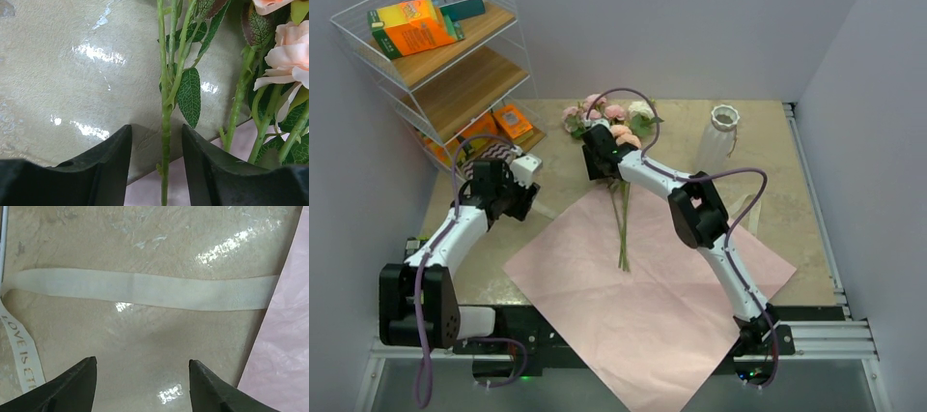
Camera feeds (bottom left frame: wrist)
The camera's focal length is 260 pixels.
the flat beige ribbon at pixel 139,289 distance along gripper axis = 0.085m
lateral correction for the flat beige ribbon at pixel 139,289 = left by 0.006m
